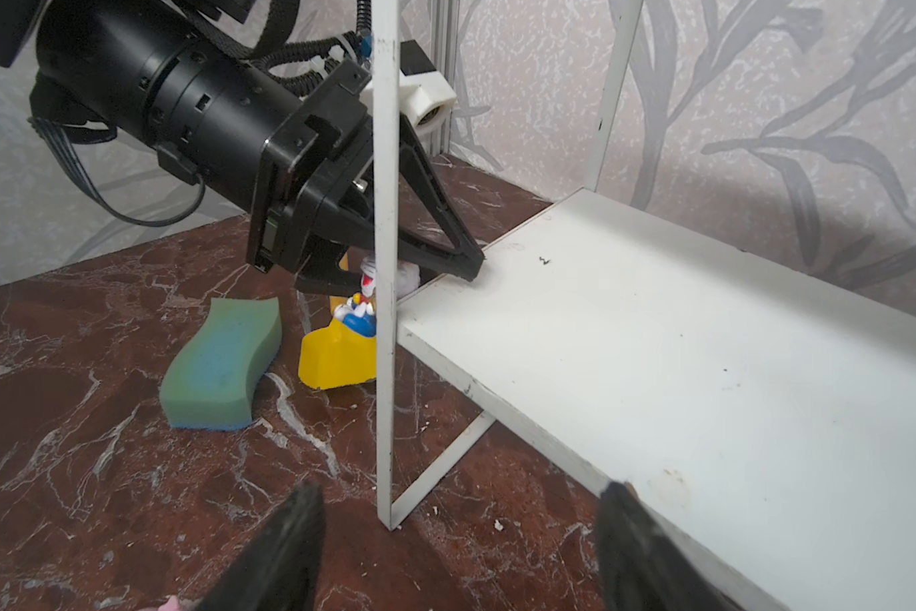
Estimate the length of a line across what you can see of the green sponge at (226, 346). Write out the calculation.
Actual span: about 10.6 cm
Opposite edges: (196, 428), (244, 300)
Span in pixels = sqrt((244 - 196)^2 + (428 - 300)^2) = 137 px
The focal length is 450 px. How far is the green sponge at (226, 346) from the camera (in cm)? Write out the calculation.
Distance = focal length * actual span / span in pixels = 450 * 10.6 / 137 = 34.8 cm
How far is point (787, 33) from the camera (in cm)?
47.4
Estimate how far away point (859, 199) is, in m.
0.47
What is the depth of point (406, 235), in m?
0.20
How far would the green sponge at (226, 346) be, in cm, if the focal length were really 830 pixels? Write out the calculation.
Distance = focal length * actual span / span in pixels = 830 * 10.6 / 137 = 64.2 cm
